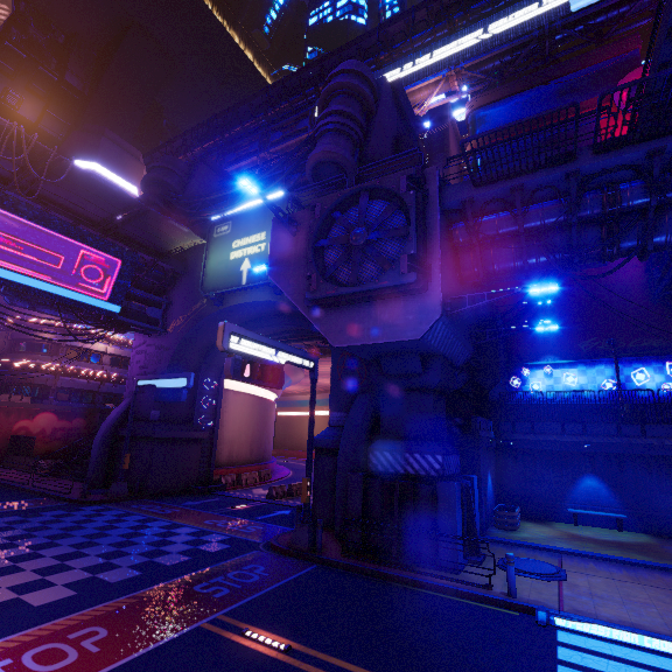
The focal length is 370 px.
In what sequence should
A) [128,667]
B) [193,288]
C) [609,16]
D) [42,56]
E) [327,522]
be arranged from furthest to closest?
[42,56]
[609,16]
[193,288]
[327,522]
[128,667]

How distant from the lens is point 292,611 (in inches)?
356

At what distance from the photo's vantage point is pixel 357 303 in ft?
43.9

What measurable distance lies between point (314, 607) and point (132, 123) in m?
86.5

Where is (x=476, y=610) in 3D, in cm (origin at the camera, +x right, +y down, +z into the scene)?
(364, 713, 960)

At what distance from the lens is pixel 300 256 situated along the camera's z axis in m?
15.3

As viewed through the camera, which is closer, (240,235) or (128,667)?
(128,667)

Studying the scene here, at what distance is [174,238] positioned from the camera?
23582 millimetres

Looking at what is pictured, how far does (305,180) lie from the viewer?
24.2 meters

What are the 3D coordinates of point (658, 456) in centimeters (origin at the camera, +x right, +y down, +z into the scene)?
(1599, 599, 1862)

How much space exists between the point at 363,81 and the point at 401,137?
4.25 metres

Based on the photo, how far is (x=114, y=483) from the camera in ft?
72.3

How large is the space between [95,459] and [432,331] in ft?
79.2

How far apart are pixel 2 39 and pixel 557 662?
90.2 m

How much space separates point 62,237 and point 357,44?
38.8m

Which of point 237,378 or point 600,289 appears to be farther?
point 600,289

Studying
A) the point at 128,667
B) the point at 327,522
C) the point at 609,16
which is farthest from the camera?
the point at 609,16

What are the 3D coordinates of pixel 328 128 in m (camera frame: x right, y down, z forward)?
(-0.40, -10.62, 19.34)

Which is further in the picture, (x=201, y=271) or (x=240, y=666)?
(x=201, y=271)

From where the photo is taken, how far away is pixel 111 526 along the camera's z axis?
16.0 metres

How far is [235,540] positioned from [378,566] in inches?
242

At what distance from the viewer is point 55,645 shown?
7165 millimetres

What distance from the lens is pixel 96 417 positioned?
42.9 m
